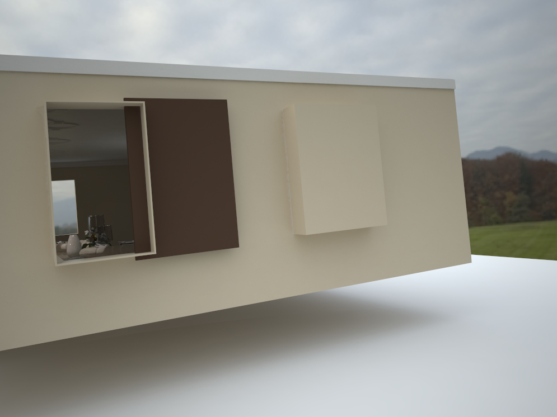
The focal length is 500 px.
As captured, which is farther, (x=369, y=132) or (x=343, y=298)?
(x=343, y=298)

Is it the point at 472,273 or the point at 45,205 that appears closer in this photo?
the point at 45,205

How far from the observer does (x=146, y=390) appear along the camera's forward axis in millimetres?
4951

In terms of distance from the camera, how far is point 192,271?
190 inches

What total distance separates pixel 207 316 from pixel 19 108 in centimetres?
474

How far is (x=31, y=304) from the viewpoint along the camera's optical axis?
419 cm

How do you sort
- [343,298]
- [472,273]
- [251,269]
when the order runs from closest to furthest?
[251,269] < [343,298] < [472,273]

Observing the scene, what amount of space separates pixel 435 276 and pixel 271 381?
5854mm

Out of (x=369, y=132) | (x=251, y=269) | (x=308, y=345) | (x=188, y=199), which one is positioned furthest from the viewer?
(x=308, y=345)

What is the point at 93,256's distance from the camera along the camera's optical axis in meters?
6.85

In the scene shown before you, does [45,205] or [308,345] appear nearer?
[45,205]

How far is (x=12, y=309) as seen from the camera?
4.13 m

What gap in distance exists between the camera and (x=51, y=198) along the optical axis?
13.2 ft

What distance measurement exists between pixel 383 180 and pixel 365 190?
27 cm

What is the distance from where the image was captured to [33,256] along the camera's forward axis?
4.20 metres

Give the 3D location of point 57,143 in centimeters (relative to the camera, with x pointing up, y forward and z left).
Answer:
(118, 891, 400)

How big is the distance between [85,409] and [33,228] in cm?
173

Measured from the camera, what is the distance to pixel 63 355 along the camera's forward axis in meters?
6.49

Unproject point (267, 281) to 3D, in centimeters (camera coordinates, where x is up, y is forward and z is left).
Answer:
(-75, 517, 11)

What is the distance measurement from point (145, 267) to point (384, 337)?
303 centimetres

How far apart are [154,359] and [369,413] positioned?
2.93 meters

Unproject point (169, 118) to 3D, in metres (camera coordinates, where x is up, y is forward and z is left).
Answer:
(0.85, 4.62, 1.03)

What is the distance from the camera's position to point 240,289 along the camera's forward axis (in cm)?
504
